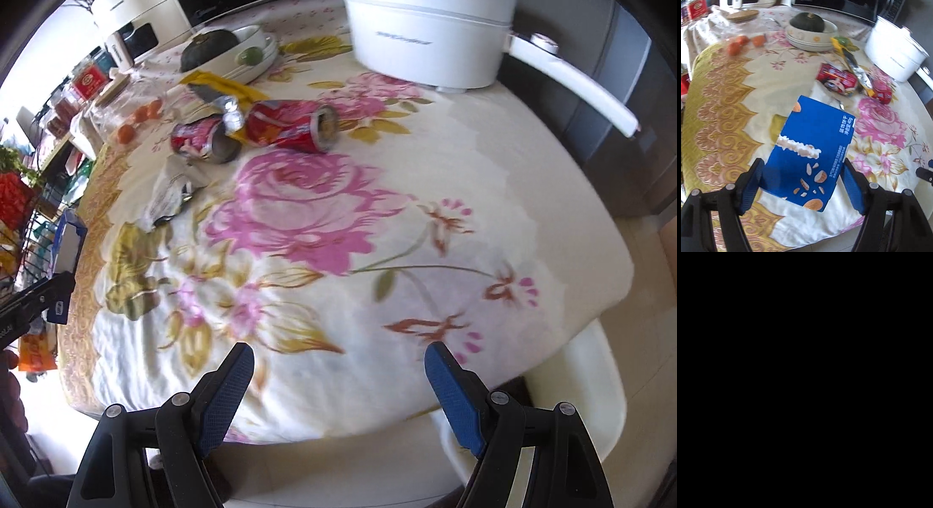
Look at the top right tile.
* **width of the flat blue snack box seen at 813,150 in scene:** 5.7cm
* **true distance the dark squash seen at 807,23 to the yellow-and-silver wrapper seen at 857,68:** 18.5cm
